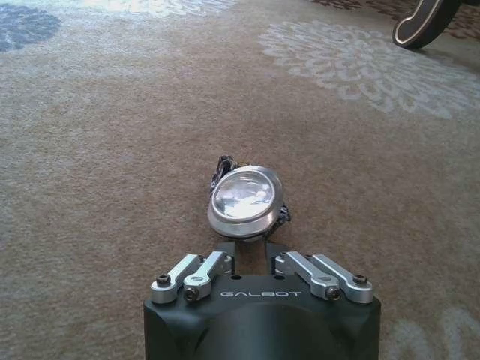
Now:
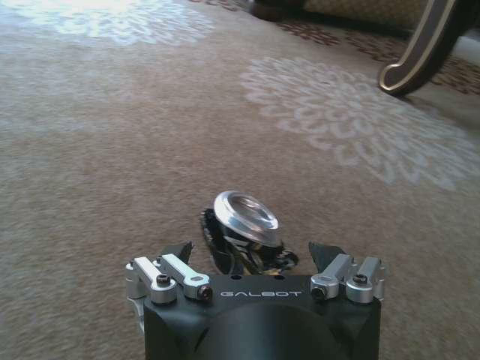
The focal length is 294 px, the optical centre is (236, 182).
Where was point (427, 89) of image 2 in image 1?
[446, 43]
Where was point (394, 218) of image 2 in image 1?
[385, 135]
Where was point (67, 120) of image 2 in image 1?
[120, 69]
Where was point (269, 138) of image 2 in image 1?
[281, 80]
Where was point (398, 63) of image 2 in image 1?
[411, 16]
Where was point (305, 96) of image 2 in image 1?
[317, 50]
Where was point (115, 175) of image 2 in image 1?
[158, 102]
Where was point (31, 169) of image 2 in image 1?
[99, 98]
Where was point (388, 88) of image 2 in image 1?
[402, 41]
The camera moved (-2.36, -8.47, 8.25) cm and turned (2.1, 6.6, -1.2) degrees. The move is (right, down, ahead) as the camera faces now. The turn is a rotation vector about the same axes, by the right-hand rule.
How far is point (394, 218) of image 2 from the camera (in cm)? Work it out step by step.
In image 1: (385, 135)
Lens distortion: small
Without the rotation = (385, 135) rotated by (-2.1, -6.6, 1.2) degrees = (345, 151)
Disparity in y = 151 − 218 = -67 px
Pixels from centre = 151 − 182 = -31 px
Depth = (focal length × move down − pixels from centre × move ahead) / disparity = (294 × (-8.47) − (-31) × 8.25) / (-67) = (-2490.18 − (-255.75)) / (-67) = -2234.43 / (-67) = 33.3 cm
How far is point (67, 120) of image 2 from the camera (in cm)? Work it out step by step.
In image 1: (120, 69)
Lens distortion: small
Without the rotation = (120, 69) rotated by (-2.1, -6.6, 1.2) degrees = (83, 73)
Disparity in y = 73 − 120 = -47 px
Pixels from centre = 73 − 182 = -109 px
Depth = (focal length × move down − pixels from centre × move ahead) / disparity = (294 × (-8.47) − (-109) × 8.25) / (-47) = (-2490.18 − (-899.25)) / (-47) = -1590.93 / (-47) = 33.8 cm
